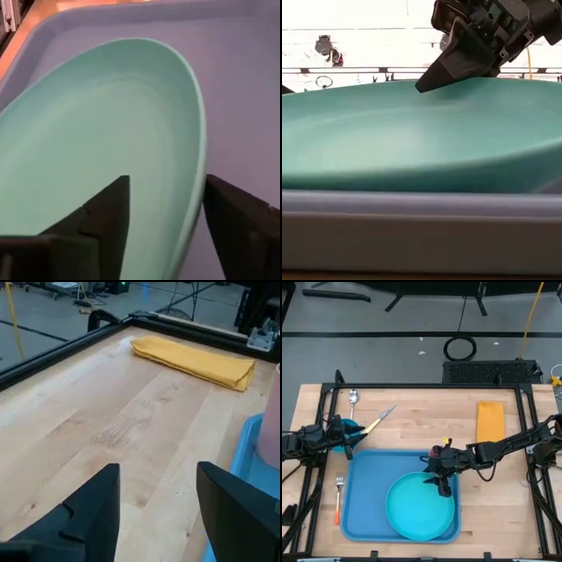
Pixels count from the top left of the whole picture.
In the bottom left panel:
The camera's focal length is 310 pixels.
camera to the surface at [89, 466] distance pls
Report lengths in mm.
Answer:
336
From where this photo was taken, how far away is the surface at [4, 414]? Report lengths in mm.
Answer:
390
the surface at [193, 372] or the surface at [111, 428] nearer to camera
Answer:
surface at [111, 428]
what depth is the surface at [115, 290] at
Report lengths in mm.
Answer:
4247
